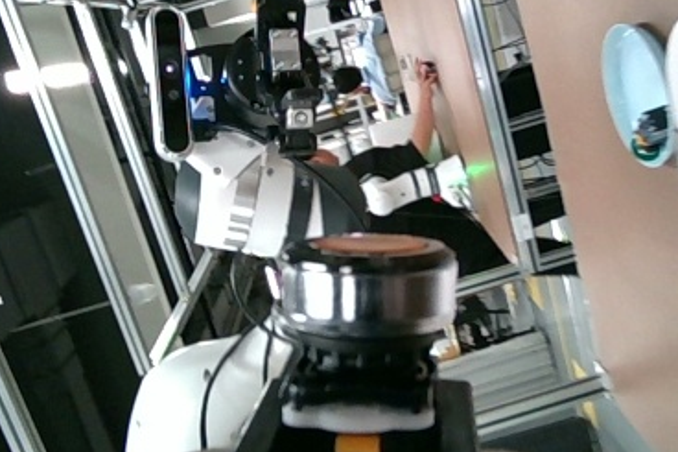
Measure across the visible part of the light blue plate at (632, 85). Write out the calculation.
Actual span ≈ 17.3 cm
Edges: (628, 27), (646, 164)
Span in the image = √((646 - 628)² + (164 - 27)²) = 138 px
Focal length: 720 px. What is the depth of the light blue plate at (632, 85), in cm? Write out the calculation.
Distance from the camera = focal length × actual span / span in the image = 720 × 17.3 / 138 = 90.3 cm
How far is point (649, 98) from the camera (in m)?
0.874
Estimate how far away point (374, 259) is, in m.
0.142
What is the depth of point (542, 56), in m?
1.335
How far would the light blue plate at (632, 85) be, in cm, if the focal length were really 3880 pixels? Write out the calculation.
Distance from the camera = focal length × actual span / span in the image = 3880 × 17.3 / 138 = 486.4 cm
